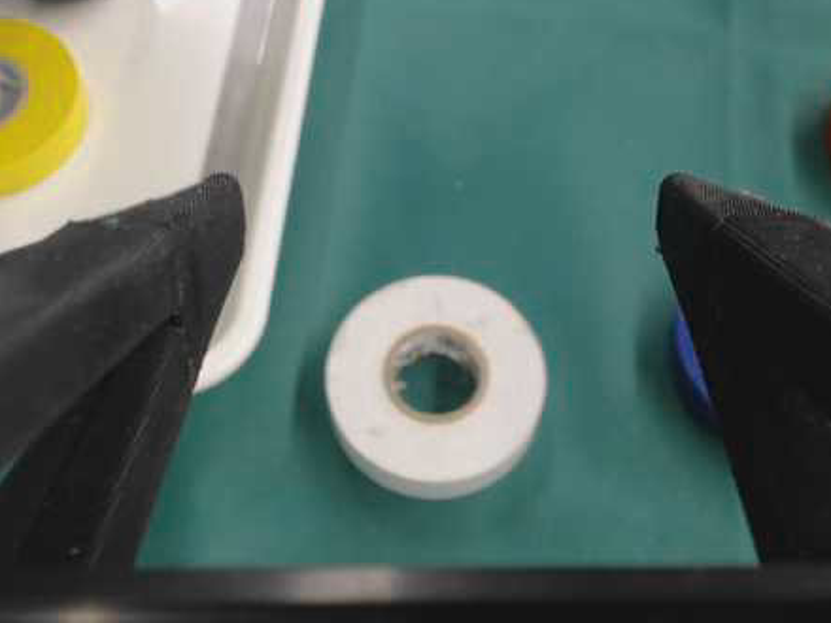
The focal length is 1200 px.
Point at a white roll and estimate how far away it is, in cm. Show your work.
Location: (420, 454)
Edge pixels: (415, 279), (459, 495)
Span in pixels = sqrt((459 - 415)^2 + (495 - 279)^2) = 220 px
Physical span ≈ 7.8 cm
Depth = focal length * physical span / span in pixels = 1200 * 7.8 / 220 = 42.5 cm
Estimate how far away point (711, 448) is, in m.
0.423
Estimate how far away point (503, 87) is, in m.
0.503
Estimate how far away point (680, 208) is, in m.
0.154
